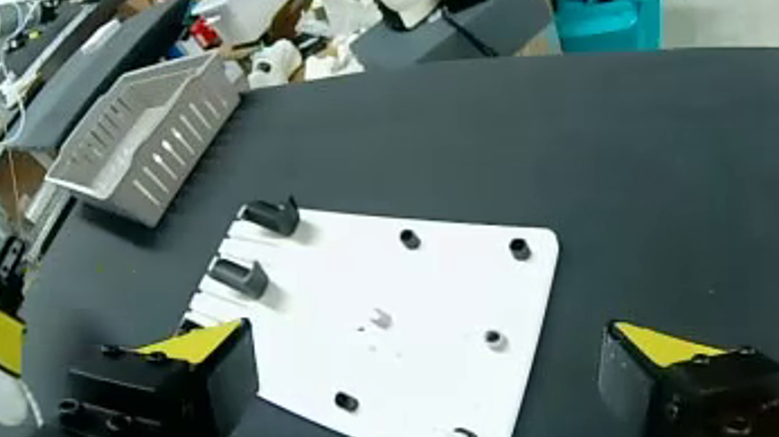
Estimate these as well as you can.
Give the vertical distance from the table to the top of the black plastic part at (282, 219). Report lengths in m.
Around 0.036 meters
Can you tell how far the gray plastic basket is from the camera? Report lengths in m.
Around 0.674 meters
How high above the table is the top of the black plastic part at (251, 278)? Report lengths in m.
Around 0.039 meters
